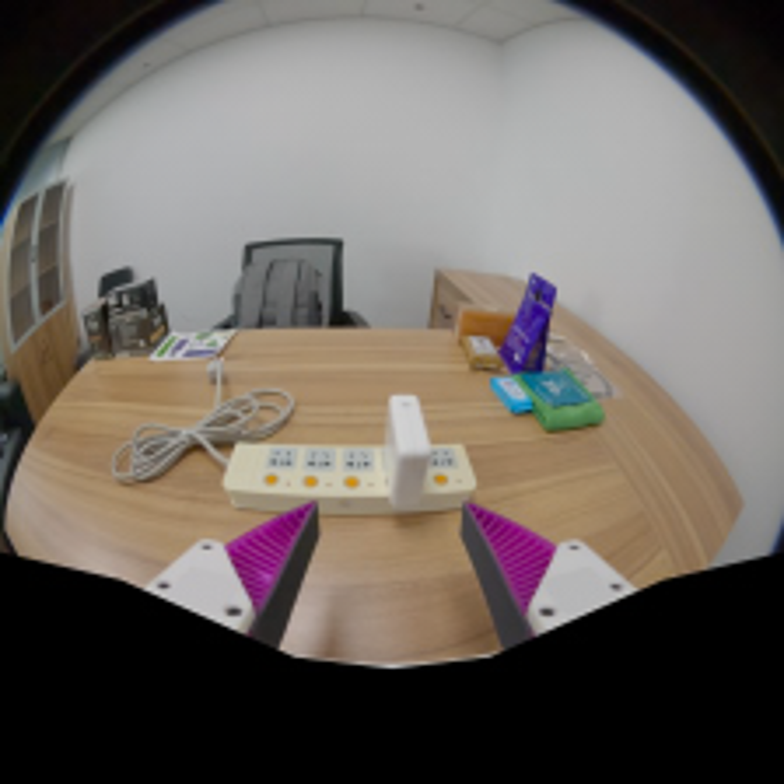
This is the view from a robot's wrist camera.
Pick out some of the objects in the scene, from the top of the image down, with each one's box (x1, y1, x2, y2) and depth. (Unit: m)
1. black office chair: [214, 238, 368, 329]; 1.091 m
2. gray backpack: [234, 259, 329, 329]; 0.968 m
3. wooden cabinet: [430, 270, 525, 329]; 1.092 m
4. purple snack bag: [500, 273, 556, 374]; 0.541 m
5. brown snack package: [462, 336, 504, 371]; 0.569 m
6. green tissue pack: [514, 368, 606, 430]; 0.460 m
7. blue packet: [522, 371, 592, 410]; 0.484 m
8. blue packet: [490, 378, 532, 413]; 0.484 m
9. coiled gray cable: [112, 388, 294, 483]; 0.311 m
10. white power adapter: [385, 396, 430, 511]; 0.231 m
11. white power strip: [224, 444, 476, 514]; 0.283 m
12. white power strip: [525, 539, 637, 634]; 0.069 m
13. white power strip: [144, 539, 256, 634]; 0.067 m

